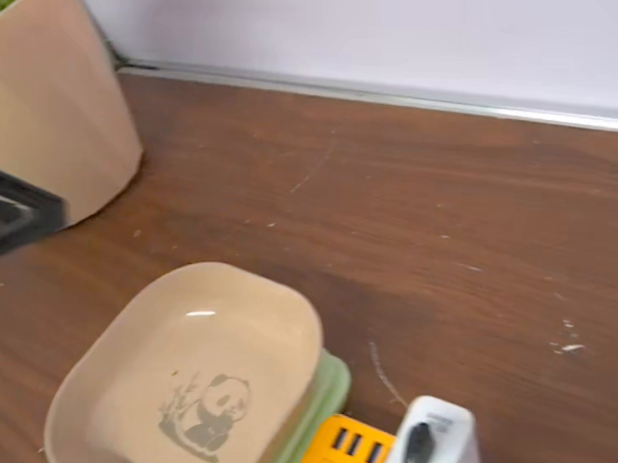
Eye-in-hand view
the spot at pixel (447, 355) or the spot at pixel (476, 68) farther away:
the spot at pixel (476, 68)
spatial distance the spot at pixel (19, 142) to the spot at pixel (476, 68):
40.7 cm
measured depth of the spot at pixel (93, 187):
56.6 cm
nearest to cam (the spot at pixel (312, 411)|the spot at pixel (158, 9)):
the spot at pixel (312, 411)
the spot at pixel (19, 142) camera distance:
50.4 cm
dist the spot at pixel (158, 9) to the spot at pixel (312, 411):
56.8 cm
